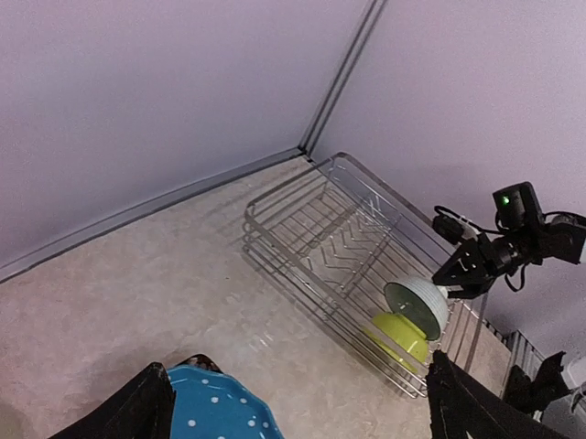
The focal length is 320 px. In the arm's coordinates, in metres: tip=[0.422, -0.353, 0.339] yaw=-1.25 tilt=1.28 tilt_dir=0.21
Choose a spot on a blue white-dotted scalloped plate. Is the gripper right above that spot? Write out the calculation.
Blue white-dotted scalloped plate: at (214, 407)
Where the gripper would land: below the image
Offset right in the image ~ 0.001 m
Offset up in the image ~ 0.047 m
Image right, in the arm's axes = (cos(yaw), sin(yaw)) = (cos(-1.25), sin(-1.25)) = (0.315, -0.949)
Image up, in the arm's axes = (-sin(yaw), cos(yaw)) = (0.949, 0.315)
Move = offset right * image right + offset up * image up = 0.001 * (0.315, -0.949) + 0.047 * (0.949, 0.315) = (0.045, 0.014) m
New position = tip + move = (0.422, -0.353) + (0.045, 0.014) = (0.467, -0.339) m
Distance to move = sqrt(0.045**2 + 0.014**2) = 0.047 m
Lined up (within 0.02 m)? 0.047 >= 0.02, so no
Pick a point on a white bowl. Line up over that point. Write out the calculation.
White bowl: at (412, 296)
Where the gripper would land: below the image
Offset right in the image ~ 0.237 m
Offset up in the image ~ 0.190 m
Image right, in the arm's axes = (cos(yaw), sin(yaw)) = (cos(-1.25), sin(-1.25)) = (0.315, -0.949)
Image up, in the arm's axes = (-sin(yaw), cos(yaw)) = (0.949, 0.315)
Move = offset right * image right + offset up * image up = 0.237 * (0.315, -0.949) + 0.190 * (0.949, 0.315) = (0.255, -0.165) m
New position = tip + move = (0.422, -0.353) + (0.255, -0.165) = (0.677, -0.518) m
Distance to move = sqrt(0.255**2 + (-0.165)**2) = 0.304 m
Already lined up (within 0.02 m)? 0.304 >= 0.02, so no
